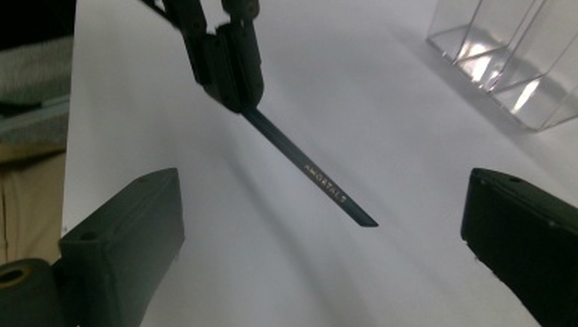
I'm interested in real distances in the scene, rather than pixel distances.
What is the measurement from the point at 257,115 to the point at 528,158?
0.592 feet

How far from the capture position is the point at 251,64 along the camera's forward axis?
0.161 meters

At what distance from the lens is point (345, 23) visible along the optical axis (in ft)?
1.026

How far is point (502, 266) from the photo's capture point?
80 millimetres

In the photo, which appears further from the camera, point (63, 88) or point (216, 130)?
point (63, 88)

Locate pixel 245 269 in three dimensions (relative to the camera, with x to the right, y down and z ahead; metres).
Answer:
(-0.023, 0.058, 0.176)

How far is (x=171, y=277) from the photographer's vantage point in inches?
6.92

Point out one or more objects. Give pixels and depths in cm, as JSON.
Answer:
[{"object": "pencil", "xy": [312, 170], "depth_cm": 13.8}, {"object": "holder", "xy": [513, 51], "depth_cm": 21.1}]

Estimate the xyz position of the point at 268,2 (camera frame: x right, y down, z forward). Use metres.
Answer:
(-0.022, -0.173, 0.344)

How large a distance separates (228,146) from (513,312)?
0.622ft

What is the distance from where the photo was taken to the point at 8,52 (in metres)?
1.431

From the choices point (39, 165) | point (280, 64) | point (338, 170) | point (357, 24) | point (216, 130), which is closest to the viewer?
point (338, 170)

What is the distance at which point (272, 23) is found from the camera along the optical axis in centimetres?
31.9

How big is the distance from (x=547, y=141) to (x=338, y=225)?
6.23 inches

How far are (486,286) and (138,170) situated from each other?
0.220 metres

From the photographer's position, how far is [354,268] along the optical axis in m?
0.174

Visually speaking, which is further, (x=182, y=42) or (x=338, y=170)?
(x=182, y=42)

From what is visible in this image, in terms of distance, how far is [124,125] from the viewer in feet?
0.809
